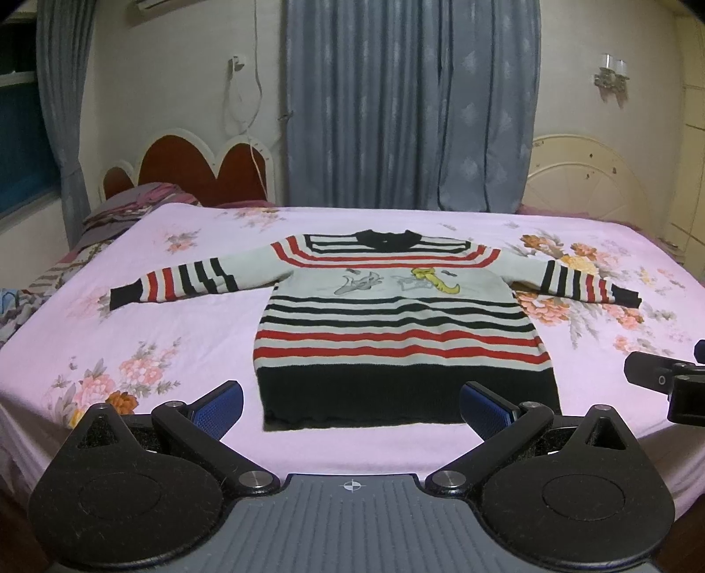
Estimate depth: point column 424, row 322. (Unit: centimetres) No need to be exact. I'd say 50 centimetres.
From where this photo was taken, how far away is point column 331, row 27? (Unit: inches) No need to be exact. Roughly 56 inches from the viewpoint.
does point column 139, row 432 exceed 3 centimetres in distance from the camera yes
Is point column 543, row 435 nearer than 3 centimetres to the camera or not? no
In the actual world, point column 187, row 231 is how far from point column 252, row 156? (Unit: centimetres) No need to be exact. My estimate is 126 centimetres.
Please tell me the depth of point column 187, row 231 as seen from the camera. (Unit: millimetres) It's about 824 millimetres away.
